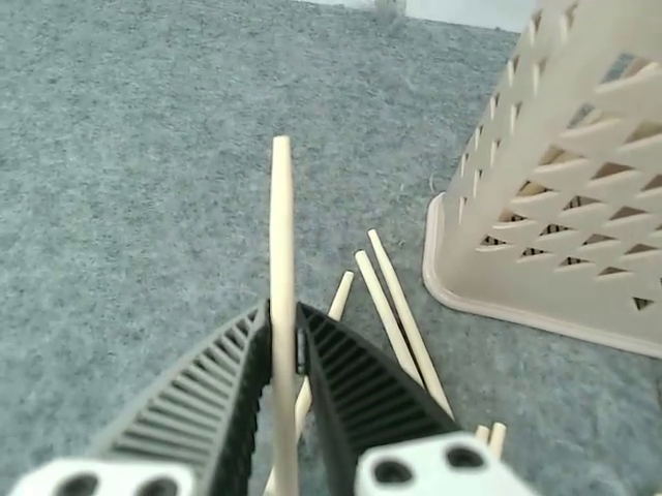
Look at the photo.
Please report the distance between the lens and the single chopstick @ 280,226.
132 mm.

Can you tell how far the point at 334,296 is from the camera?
218 mm.

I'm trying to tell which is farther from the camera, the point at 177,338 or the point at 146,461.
The point at 177,338.

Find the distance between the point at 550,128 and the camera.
143 mm.

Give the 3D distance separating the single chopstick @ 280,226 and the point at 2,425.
133 mm.

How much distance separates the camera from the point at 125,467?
73 mm.

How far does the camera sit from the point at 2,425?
170 mm.

